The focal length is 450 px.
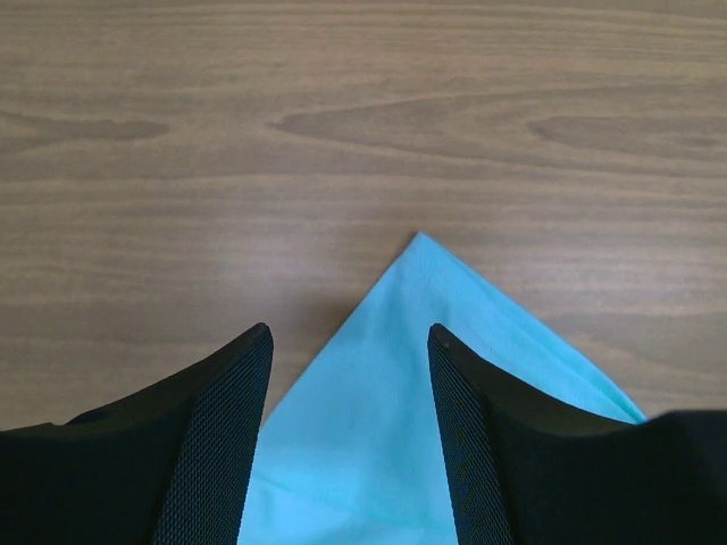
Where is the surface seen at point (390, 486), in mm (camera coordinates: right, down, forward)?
(11, 100, 213)

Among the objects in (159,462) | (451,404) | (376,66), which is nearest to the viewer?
(159,462)

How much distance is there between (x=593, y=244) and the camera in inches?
8.35

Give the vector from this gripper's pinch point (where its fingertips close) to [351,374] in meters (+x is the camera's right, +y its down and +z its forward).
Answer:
(-0.001, 0.027, 0.065)

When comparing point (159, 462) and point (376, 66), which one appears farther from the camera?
point (376, 66)

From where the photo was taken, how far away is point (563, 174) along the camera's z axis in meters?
0.21

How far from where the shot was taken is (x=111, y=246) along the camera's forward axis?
0.21m

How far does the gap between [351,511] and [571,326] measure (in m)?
0.14

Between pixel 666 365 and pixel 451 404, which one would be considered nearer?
pixel 451 404

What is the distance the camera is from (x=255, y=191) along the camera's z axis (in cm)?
21.2

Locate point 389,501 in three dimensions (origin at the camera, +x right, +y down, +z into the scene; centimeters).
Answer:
(1.1, 10.8, 21.3)

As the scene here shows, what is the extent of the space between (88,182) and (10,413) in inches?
4.77

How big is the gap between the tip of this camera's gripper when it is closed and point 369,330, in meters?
0.07

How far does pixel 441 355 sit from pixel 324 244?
10.5 centimetres

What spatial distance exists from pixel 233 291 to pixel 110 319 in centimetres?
6.2

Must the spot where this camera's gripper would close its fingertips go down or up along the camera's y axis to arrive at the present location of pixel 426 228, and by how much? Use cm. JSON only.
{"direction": "up", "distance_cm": 4.2}

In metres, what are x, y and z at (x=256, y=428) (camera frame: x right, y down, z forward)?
(-0.032, 0.043, 0.127)

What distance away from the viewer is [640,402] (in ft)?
0.70

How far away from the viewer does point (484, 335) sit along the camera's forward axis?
0.21 metres

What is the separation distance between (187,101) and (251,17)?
50 mm

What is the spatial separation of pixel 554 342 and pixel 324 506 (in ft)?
0.45

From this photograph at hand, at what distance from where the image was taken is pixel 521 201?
212mm

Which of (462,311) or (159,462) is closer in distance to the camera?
(159,462)

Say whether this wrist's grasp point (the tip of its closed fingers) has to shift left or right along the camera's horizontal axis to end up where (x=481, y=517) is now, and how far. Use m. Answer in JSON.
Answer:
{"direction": "right", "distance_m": 0.028}

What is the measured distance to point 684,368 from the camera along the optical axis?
0.702 ft

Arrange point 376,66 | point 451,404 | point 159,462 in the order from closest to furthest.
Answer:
point 159,462 → point 451,404 → point 376,66

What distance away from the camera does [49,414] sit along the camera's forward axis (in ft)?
0.71
